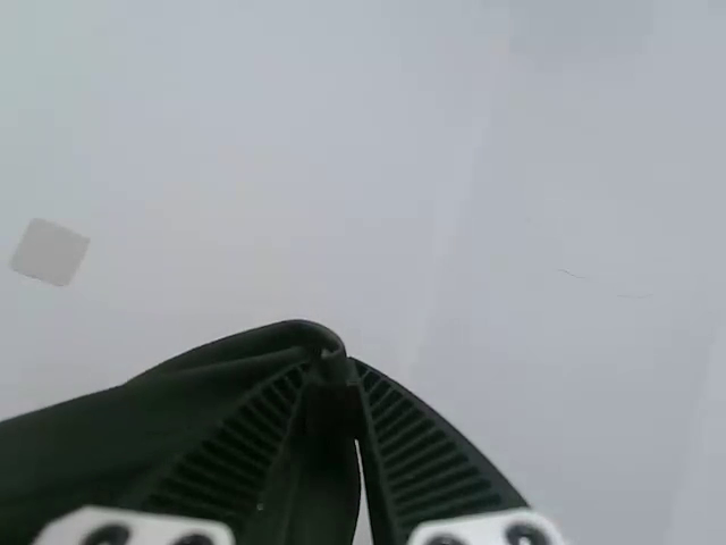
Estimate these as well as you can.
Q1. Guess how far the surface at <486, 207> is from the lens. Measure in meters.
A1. 0.529

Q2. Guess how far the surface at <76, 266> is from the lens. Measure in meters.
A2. 0.466

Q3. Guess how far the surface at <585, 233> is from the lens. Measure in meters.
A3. 0.540

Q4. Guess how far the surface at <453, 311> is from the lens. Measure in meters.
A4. 0.517

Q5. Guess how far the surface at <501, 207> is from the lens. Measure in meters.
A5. 0.531

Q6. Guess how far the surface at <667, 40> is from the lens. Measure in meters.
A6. 0.571

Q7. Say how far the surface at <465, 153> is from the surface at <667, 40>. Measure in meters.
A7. 0.272

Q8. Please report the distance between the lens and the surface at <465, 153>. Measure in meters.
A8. 0.530

